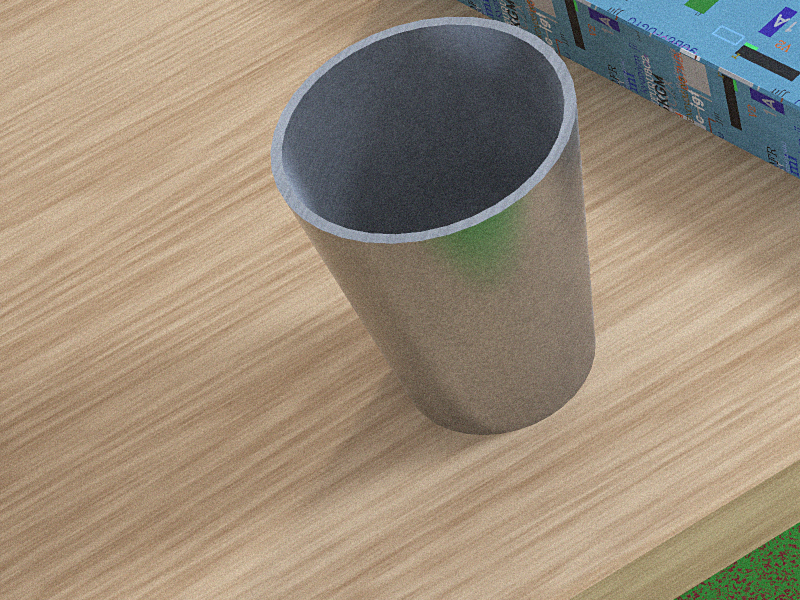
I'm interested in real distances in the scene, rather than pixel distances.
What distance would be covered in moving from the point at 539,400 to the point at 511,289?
0.175 feet

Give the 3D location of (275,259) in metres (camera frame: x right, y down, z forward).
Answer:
(-0.038, -0.012, 0.682)

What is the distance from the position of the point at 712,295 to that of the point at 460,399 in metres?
0.082

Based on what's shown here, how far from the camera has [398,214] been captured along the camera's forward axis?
0.624 meters

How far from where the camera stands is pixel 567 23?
69.2 centimetres

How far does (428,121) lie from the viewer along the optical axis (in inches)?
24.05

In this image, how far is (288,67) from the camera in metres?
0.738

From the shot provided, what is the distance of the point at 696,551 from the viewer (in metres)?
0.593

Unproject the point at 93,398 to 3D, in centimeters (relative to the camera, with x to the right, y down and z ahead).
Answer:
(-9.1, 2.9, 66.3)

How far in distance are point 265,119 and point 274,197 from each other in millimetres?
36

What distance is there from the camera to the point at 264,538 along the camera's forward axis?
61.3 centimetres

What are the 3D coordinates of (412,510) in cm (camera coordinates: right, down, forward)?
(0.3, 5.7, 60.7)

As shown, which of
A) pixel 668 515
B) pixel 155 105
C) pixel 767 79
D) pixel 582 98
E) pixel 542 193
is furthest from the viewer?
pixel 155 105

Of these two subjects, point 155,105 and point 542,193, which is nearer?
point 542,193

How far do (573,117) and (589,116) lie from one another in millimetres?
135

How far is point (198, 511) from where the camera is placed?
2.051 ft

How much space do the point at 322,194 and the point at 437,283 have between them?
55mm

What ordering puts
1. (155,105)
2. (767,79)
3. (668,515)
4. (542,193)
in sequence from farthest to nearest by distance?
1. (155,105)
2. (767,79)
3. (668,515)
4. (542,193)

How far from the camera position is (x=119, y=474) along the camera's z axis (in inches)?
25.24

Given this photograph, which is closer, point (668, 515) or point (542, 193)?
point (542, 193)

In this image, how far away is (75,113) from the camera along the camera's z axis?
749 mm
